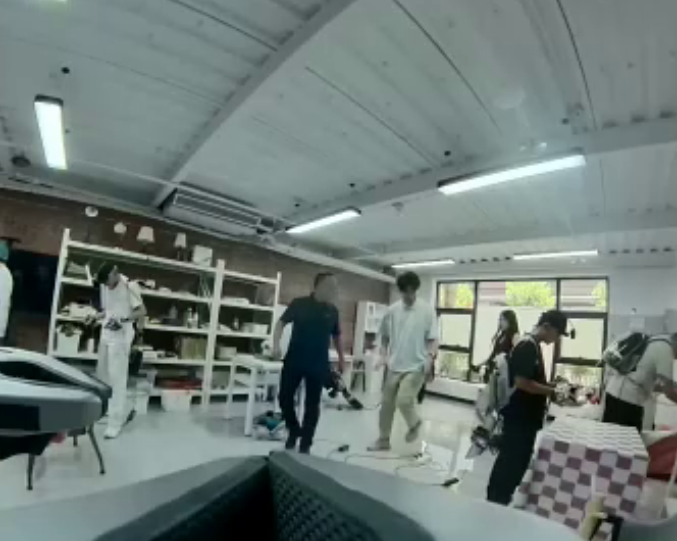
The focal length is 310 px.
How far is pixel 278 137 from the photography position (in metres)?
2.811

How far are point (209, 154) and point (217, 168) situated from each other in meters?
0.329

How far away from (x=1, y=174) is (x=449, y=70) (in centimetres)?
507.2

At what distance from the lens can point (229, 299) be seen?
434.8 cm

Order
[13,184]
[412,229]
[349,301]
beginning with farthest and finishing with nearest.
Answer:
1. [349,301]
2. [412,229]
3. [13,184]

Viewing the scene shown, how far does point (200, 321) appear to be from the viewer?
4044 mm

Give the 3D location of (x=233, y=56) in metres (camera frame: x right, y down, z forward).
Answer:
(-0.643, -1.474, 1.804)

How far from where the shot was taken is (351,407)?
496.2 cm

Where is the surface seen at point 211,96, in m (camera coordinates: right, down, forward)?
(-0.967, -1.430, 2.194)

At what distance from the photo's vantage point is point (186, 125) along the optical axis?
99.65 inches

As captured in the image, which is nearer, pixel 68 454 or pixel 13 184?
pixel 68 454

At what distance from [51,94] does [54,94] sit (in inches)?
0.76

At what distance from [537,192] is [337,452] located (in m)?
3.614

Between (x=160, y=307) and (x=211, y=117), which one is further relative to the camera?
(x=160, y=307)

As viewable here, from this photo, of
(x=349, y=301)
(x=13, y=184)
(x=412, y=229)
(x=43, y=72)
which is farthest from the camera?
(x=349, y=301)

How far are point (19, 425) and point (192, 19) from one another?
2.211m

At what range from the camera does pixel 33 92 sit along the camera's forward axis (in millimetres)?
1683

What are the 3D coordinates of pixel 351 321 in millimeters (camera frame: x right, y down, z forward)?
(296, 1079, 6561)

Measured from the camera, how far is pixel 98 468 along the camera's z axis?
155.6 centimetres

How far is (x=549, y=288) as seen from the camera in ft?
17.468

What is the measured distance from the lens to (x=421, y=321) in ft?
10.234

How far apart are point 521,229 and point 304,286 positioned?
3742 mm

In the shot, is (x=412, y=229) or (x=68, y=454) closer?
(x=68, y=454)
